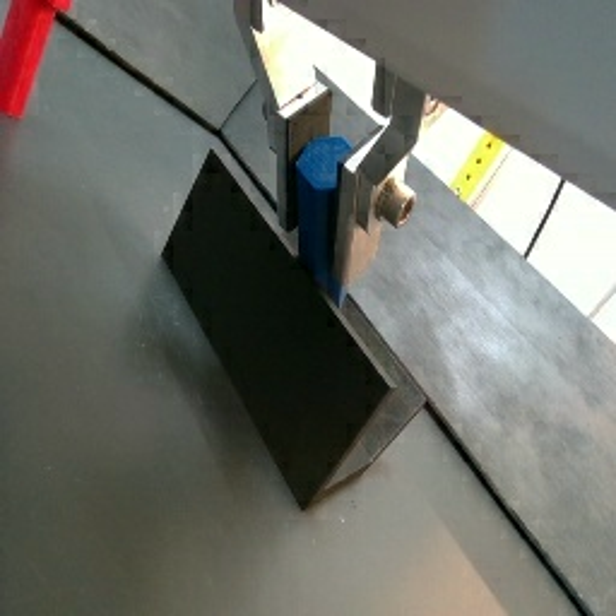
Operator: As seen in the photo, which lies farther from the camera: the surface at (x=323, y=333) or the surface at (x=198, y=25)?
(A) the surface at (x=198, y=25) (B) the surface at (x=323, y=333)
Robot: (A)
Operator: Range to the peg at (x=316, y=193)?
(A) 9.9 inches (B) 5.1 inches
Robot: (B)
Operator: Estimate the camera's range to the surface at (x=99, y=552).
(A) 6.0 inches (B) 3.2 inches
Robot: (B)
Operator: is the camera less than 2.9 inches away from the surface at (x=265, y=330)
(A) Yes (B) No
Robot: (B)
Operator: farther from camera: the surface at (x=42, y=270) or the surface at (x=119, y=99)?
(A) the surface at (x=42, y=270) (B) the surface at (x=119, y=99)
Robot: (B)
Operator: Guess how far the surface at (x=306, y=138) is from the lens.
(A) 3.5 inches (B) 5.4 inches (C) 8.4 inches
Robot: (B)
